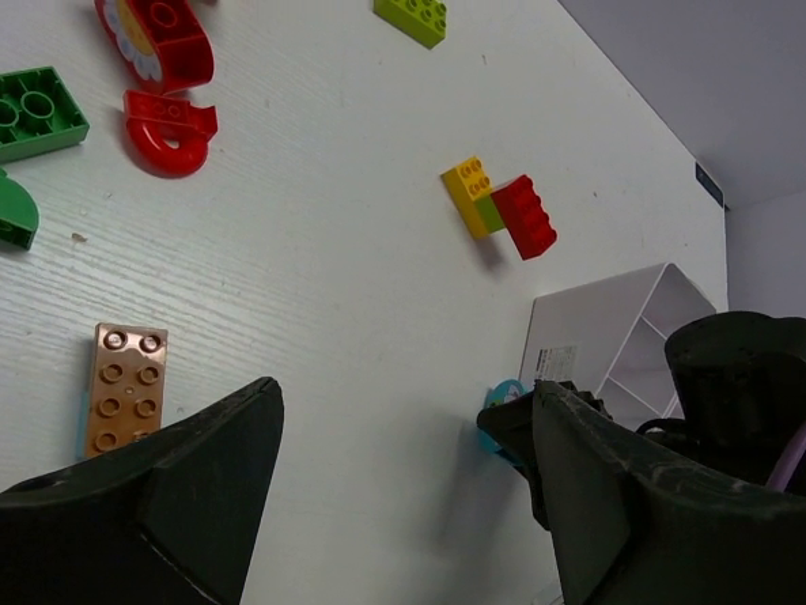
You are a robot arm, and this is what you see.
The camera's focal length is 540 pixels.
Q: As the wrist camera sees it, which direction, right or left, takes the gripper away from contact with the green brick at (44,121)?
A: right
Q: If the gripper is at the image centre, which way, right or left, must it move in the image to reach the green brick at (44,121)?
A: left
Q: Suppose both were swapped for identical balls at the same spots. Which ball would appear larger, the green brick at (44,121) or the yellow brick at (466,182)?
A: the green brick
